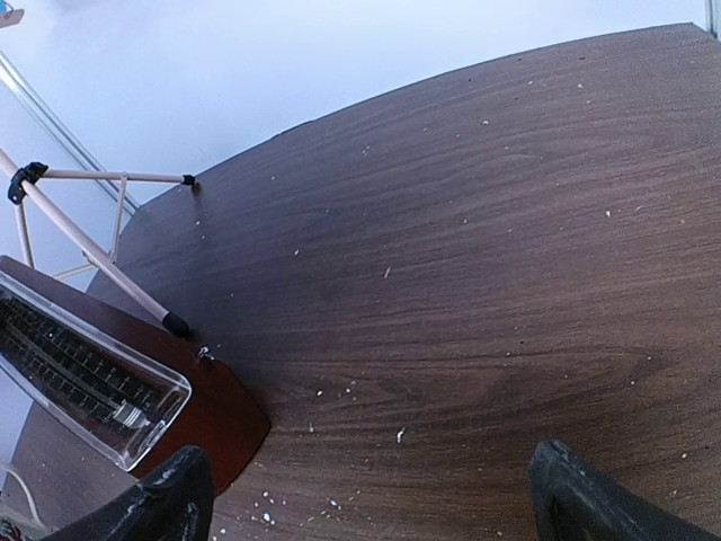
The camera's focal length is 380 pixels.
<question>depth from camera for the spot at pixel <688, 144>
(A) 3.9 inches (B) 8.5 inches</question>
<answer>B</answer>
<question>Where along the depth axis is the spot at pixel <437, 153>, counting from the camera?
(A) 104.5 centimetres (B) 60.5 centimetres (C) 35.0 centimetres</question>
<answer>C</answer>
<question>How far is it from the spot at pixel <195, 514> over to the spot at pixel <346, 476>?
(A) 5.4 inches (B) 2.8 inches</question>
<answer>A</answer>
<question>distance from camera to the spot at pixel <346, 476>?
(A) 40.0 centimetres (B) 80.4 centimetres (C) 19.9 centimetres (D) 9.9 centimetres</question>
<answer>C</answer>
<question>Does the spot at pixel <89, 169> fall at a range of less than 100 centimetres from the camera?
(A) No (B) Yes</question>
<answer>B</answer>
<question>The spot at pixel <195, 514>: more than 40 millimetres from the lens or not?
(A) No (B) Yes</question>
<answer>B</answer>
